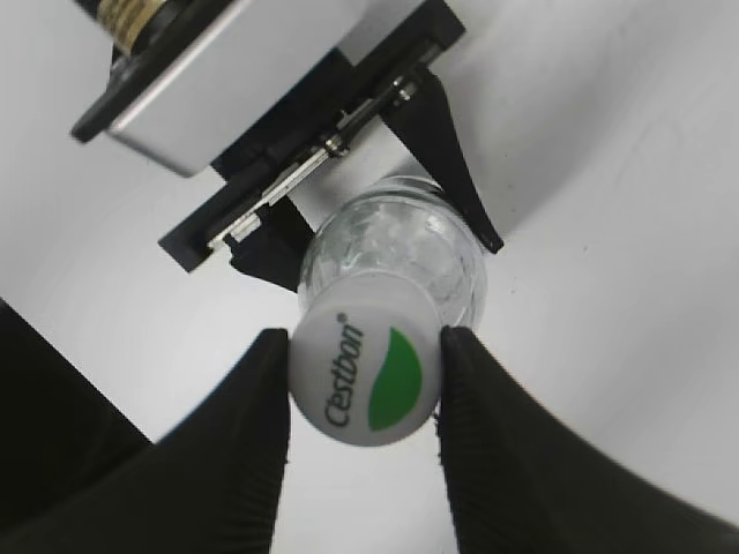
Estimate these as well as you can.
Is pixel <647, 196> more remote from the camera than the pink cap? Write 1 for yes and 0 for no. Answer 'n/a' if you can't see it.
n/a
Point to a white cap, then give the depth in centimetres. Answer 'n/a' if you can't see it.
<364, 374>, 10.0 cm
